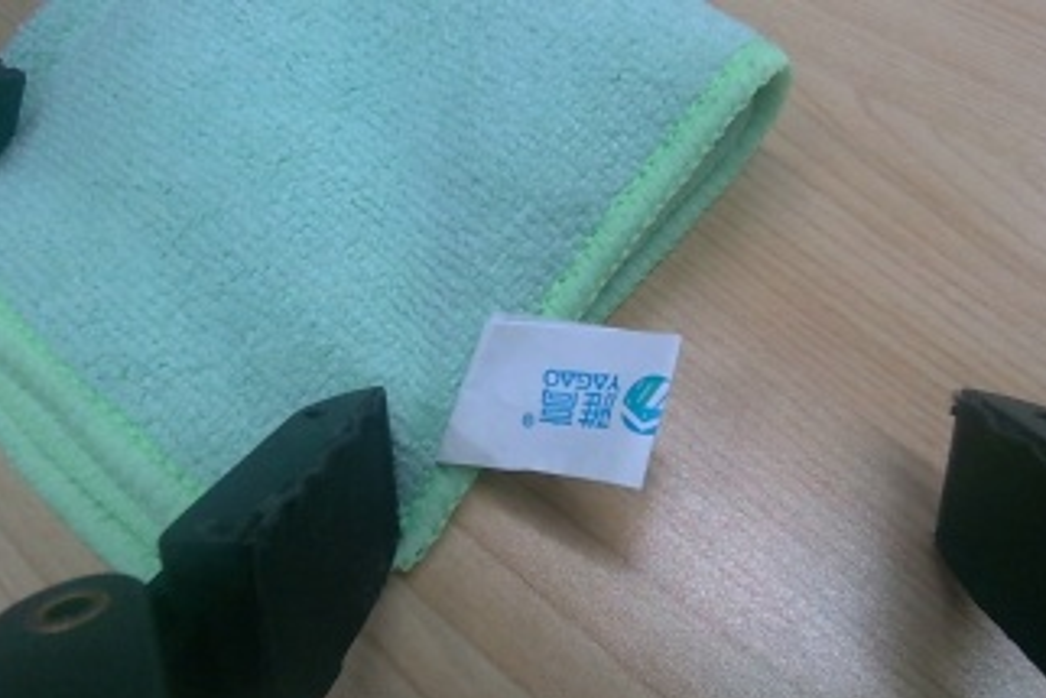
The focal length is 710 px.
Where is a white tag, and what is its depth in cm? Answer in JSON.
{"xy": [566, 381], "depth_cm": 8.9}
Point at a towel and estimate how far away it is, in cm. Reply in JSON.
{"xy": [303, 180], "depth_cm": 10.4}
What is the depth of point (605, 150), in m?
0.097
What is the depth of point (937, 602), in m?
0.098
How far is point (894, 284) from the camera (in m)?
0.120
